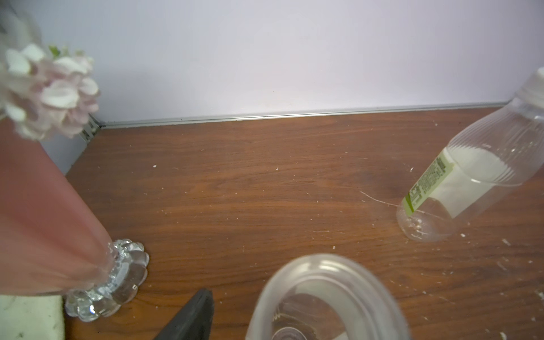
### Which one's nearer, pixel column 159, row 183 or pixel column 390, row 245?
Pixel column 390, row 245 sits closer.

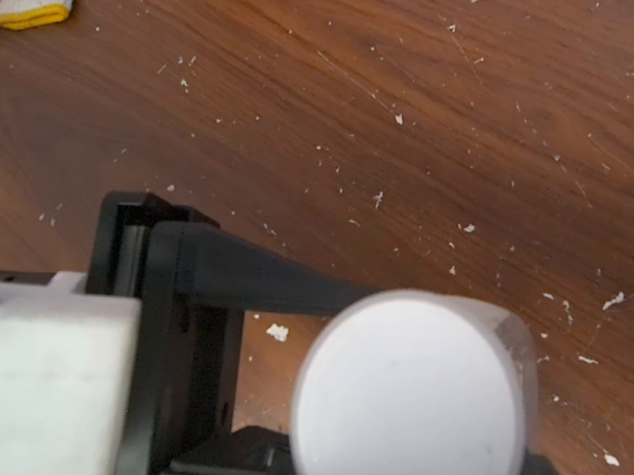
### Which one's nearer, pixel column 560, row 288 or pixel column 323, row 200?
Pixel column 560, row 288 sits closer.

